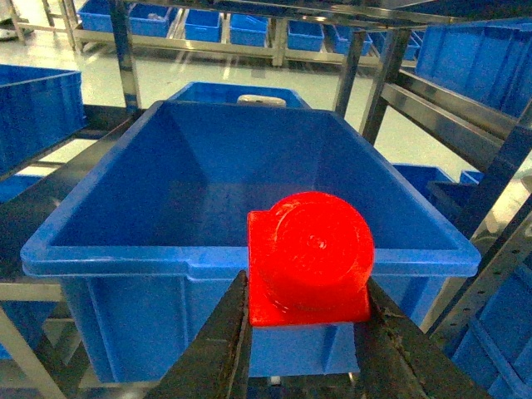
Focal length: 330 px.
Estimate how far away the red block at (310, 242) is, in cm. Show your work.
Actual size ≈ 3.2 cm
Opposite edges: (309, 191), (312, 324)
Apparent size = √((312 - 309)² + (324 - 191)²) = 133 px
Depth = focal length · actual size / apparent size = 330 · 3.2 / 133 = 7.9 cm
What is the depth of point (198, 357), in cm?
6.5
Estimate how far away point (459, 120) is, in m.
0.633
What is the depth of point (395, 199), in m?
0.386
